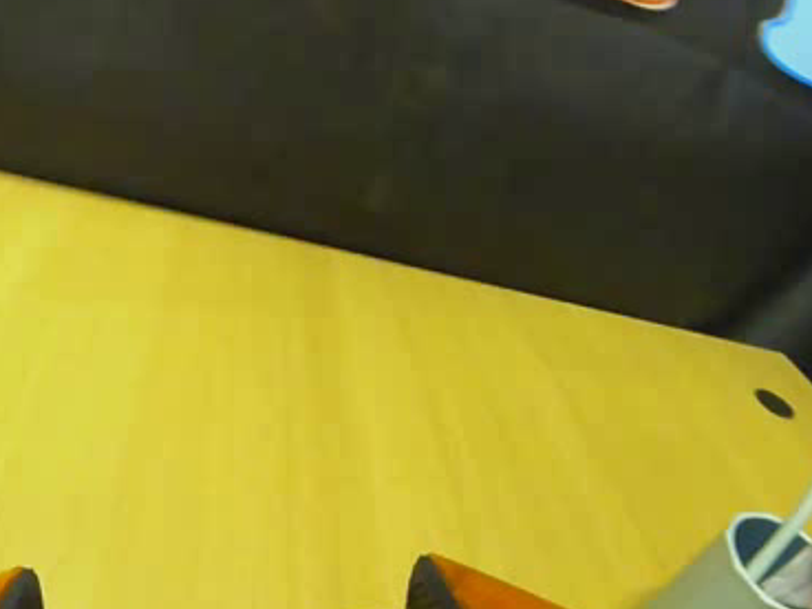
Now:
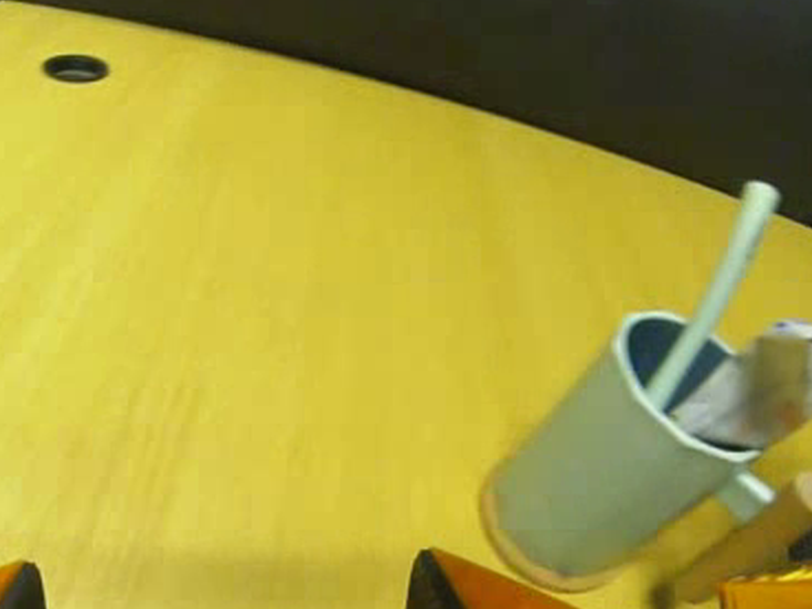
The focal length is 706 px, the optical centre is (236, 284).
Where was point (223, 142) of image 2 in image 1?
[50, 292]
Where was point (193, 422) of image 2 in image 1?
out of view
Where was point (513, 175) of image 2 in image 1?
[361, 311]
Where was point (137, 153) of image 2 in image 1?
out of view
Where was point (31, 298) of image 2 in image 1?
out of view
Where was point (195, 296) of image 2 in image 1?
out of view
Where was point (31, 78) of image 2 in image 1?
out of view
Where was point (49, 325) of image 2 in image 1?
out of view
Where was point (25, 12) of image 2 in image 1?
out of view
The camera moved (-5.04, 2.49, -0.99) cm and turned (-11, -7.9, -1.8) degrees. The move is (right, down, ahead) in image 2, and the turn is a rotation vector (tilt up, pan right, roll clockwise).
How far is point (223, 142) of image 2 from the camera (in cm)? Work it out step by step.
Match in image 1: (50, 292)
Lens distortion: too large to triangulate
Estimated depth: about 47.6 cm
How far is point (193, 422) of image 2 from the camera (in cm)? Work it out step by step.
Match in image 1: out of view, so can't triangulate
Estimated depth: about 29.2 cm
